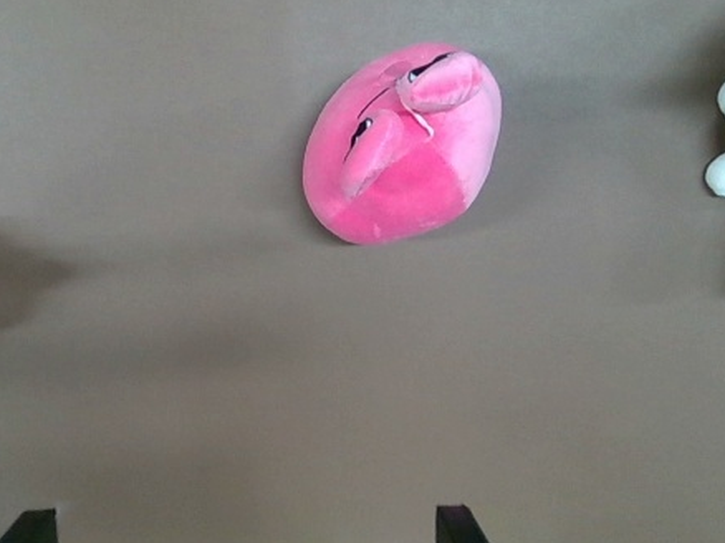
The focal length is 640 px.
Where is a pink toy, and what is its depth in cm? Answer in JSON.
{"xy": [403, 144], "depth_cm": 47.4}
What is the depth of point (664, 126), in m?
0.60
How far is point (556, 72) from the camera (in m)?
0.60
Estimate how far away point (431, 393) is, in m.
0.69
